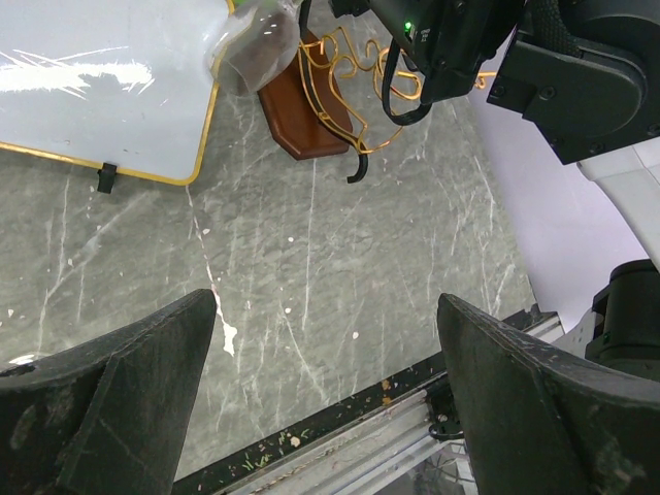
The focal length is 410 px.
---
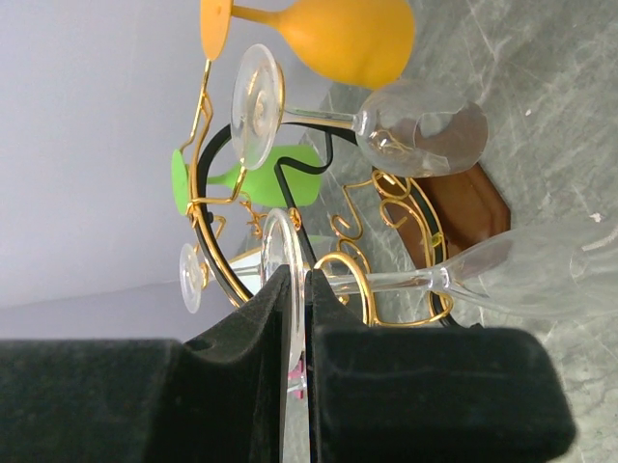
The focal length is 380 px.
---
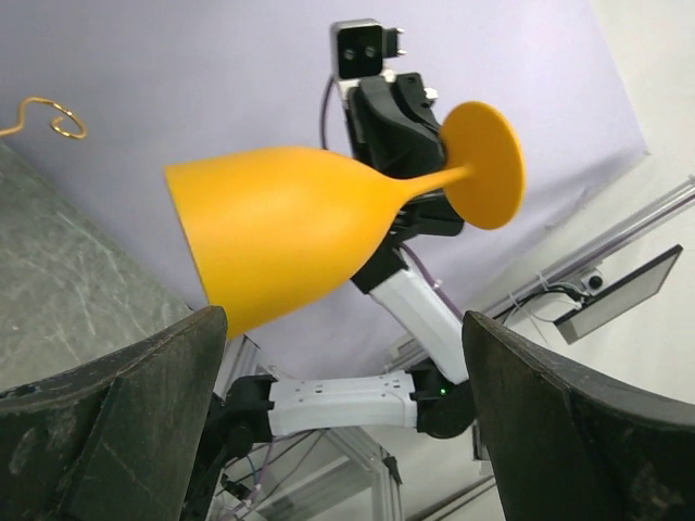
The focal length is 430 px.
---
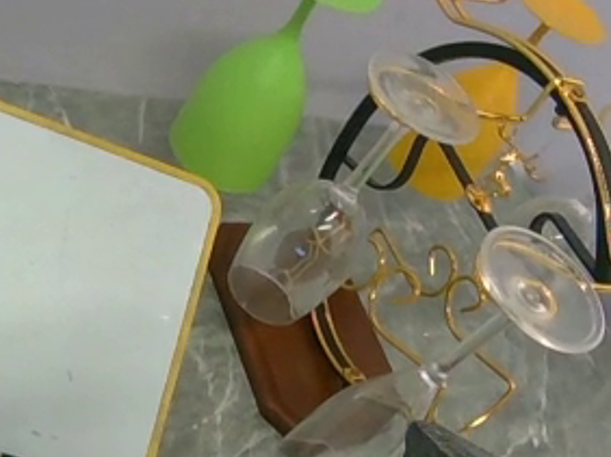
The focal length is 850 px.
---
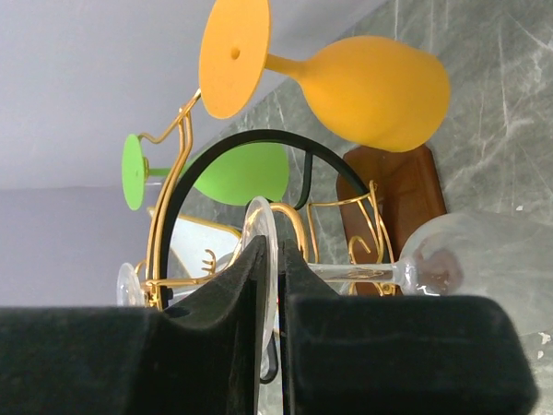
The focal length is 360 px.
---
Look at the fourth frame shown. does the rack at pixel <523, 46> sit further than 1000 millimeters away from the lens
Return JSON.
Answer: {"estimate": false}
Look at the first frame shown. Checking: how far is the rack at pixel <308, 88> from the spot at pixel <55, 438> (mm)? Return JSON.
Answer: {"estimate_mm": 581}
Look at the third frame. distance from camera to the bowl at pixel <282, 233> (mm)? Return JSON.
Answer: {"estimate_mm": 165}
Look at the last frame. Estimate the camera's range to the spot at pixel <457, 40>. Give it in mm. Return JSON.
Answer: {"estimate_mm": 355}
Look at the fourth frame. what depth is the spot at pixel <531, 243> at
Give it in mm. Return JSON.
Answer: {"estimate_mm": 430}
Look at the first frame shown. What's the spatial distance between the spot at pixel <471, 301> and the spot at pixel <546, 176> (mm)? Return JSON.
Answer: {"estimate_mm": 294}
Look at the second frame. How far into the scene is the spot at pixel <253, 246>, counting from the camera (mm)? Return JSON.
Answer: {"estimate_mm": 914}
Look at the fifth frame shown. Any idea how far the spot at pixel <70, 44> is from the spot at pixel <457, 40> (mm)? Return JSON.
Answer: {"estimate_mm": 422}
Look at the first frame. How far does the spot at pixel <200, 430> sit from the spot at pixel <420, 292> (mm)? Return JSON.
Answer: {"estimate_mm": 371}
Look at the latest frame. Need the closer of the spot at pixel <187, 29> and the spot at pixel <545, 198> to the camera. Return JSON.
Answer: {"estimate": "spot at pixel <545, 198>"}
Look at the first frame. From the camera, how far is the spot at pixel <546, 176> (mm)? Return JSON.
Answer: {"estimate_mm": 766}
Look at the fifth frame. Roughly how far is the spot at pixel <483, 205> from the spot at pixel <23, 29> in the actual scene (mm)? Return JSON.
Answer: {"estimate_mm": 498}
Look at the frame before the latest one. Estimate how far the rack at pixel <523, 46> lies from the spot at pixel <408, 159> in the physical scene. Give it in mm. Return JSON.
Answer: {"estimate_mm": 160}
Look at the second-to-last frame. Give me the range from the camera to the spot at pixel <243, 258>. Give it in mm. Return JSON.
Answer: {"estimate_mm": 557}
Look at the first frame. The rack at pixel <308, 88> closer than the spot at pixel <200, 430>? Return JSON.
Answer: {"estimate": false}
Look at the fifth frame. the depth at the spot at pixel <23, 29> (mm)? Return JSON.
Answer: {"estimate_mm": 376}
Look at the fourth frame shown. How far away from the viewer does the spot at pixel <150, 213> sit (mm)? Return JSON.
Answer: {"estimate_mm": 540}
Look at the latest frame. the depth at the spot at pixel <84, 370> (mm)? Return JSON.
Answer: {"estimate_mm": 31}
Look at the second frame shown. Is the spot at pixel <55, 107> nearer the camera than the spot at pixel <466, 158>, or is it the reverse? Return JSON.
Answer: {"estimate": "spot at pixel <466, 158>"}
